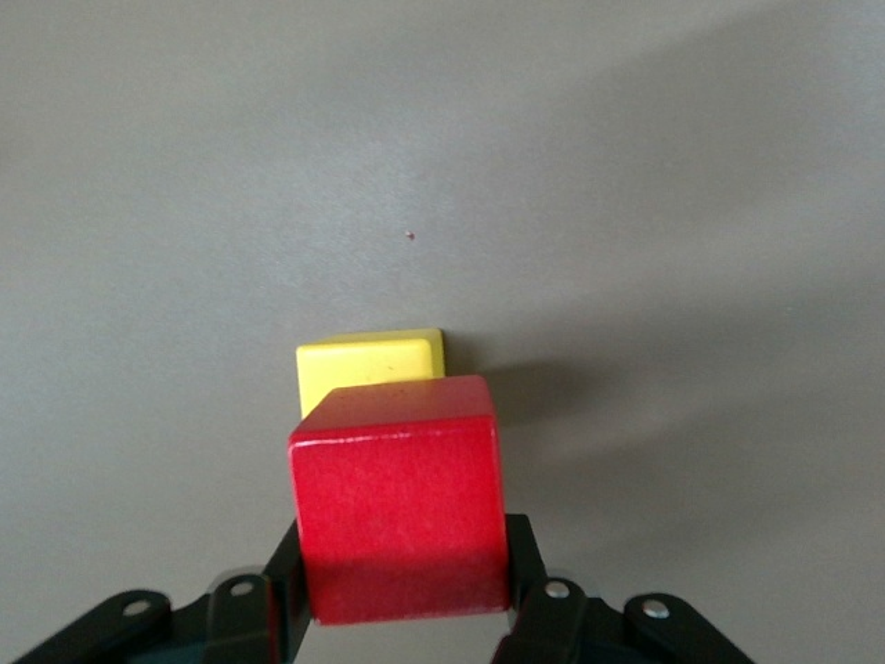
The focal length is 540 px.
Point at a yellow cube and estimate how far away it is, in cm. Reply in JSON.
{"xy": [364, 358], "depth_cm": 19.2}
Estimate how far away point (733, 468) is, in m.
0.236
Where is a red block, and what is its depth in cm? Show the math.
Location: (394, 459)
Edges: (297, 509), (501, 491)
Span in the image = √((501 - 297)² + (509 - 491)²) = 205 px
True span ≈ 4.9 cm
Distance = focal length · true span / span in the image = 540 · 4.9 / 205 = 12.9 cm
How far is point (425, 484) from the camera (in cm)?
12.6
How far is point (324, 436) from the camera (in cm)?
12.6
